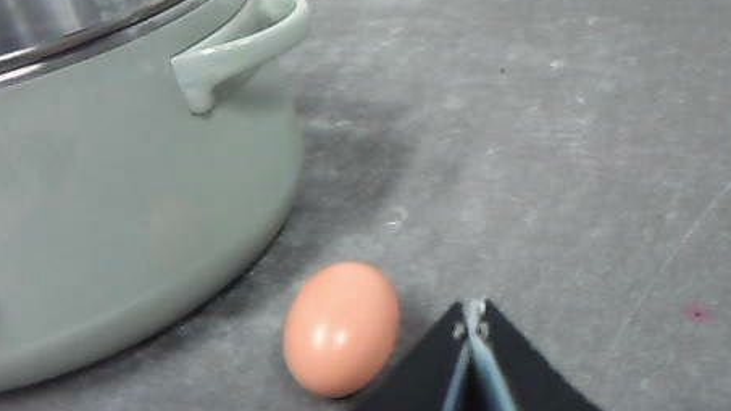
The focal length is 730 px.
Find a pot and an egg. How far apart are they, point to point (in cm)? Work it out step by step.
Pot: at (97, 182), depth ≈ 26.5 cm
Egg: at (341, 327), depth ≈ 26.8 cm
Offset in the image plane ≈ 10.2 cm
Depth offset = 26.8 − 26.5 = 0.3 cm
Distance = √(offset in the image plane² + depth offset²) = √(10.2² + 0.3²) = 10.2 cm
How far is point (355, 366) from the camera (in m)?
0.266
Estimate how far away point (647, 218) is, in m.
0.354
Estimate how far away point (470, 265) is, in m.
0.342
